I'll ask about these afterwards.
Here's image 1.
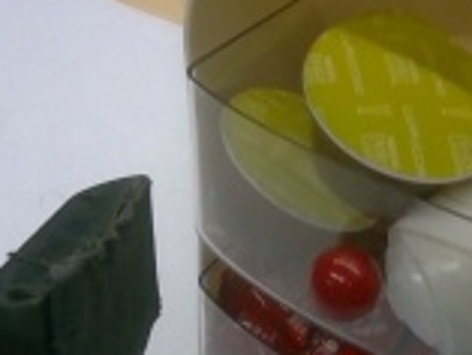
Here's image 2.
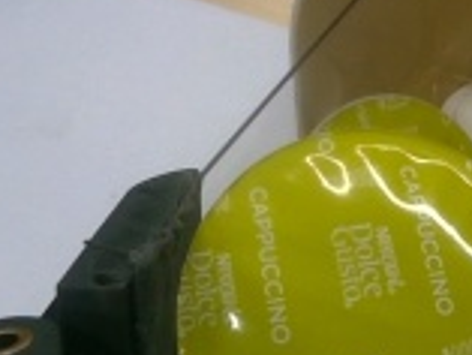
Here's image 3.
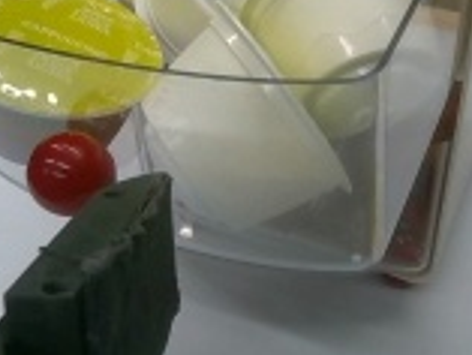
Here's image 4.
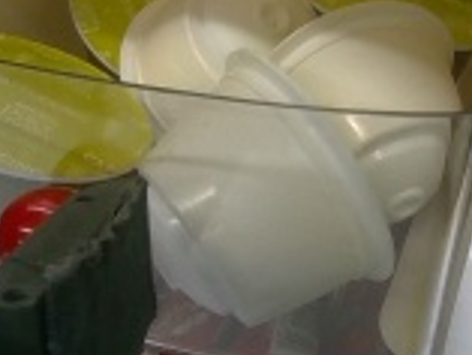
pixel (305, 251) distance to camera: 9 centimeters.
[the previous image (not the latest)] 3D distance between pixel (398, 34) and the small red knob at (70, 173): 7 centimeters.
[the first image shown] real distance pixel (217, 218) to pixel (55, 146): 25 centimeters.
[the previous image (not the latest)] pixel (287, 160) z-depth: 13 centimeters.
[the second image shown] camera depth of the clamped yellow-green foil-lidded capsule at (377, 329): 8 centimeters.
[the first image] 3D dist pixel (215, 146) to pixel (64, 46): 36 centimeters.
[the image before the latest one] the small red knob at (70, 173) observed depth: 13 centimeters.
